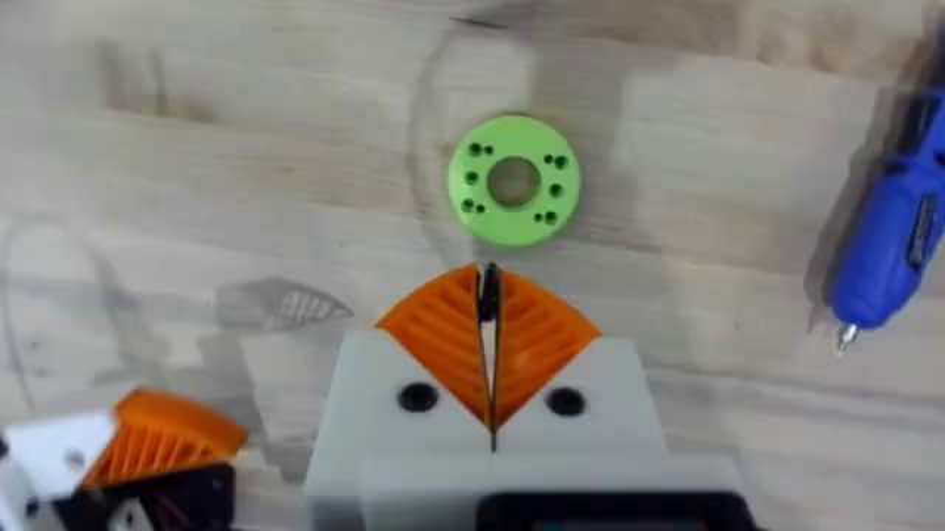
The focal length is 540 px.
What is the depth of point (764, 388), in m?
0.42
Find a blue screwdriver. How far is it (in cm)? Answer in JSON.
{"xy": [894, 221], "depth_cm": 34.3}
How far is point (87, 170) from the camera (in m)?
0.39
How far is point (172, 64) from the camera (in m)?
0.37
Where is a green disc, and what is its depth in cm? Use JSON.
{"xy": [514, 180], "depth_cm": 37.9}
